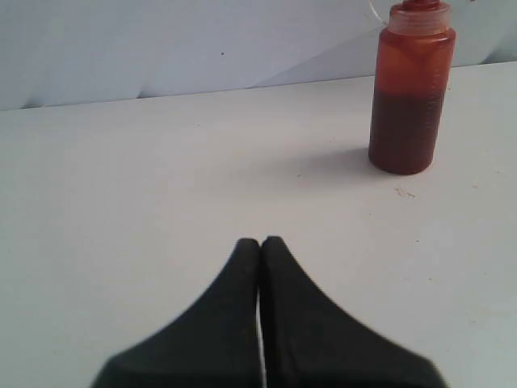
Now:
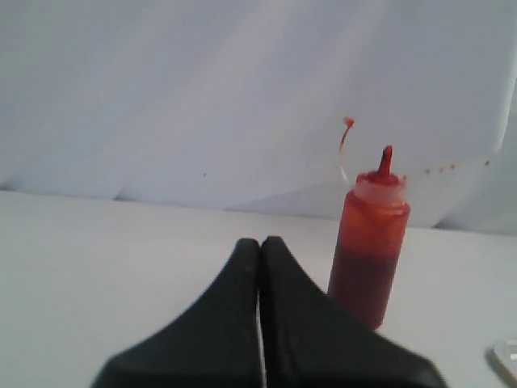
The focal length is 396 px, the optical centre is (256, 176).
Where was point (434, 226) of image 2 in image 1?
[482, 63]
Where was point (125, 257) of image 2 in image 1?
[160, 148]
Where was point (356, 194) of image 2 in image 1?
[391, 29]
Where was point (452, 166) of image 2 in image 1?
out of view
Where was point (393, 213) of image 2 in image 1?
[436, 40]
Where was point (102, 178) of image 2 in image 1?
[119, 76]
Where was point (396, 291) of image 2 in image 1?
[443, 134]
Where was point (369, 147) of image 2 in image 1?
out of view
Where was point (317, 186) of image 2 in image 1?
[345, 41]
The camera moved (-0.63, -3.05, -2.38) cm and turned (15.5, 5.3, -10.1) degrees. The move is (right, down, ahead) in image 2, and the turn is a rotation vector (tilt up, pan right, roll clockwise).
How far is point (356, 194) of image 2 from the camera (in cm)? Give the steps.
Match in image 1: (391, 29)
Lens distortion: small
Without the rotation = (391, 29) rotated by (-15.5, -5.3, 10.1) degrees = (358, 165)
Parallax in y = 165 − 194 = -29 px
Pixels from centre = 165 − 176 = -11 px
Depth = (focal length × move down − pixels from centre × move ahead) ÷ parallax = (396 × (-3.05) − (-11) × (-2.38)) ÷ (-29) = (-1207.8 − 26.18) ÷ (-29) = -1233.98 ÷ (-29) = 42.6 cm
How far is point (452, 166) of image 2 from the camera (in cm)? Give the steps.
Match in image 1: out of view, so can't triangulate
Estimated depth ≈ 69.3 cm
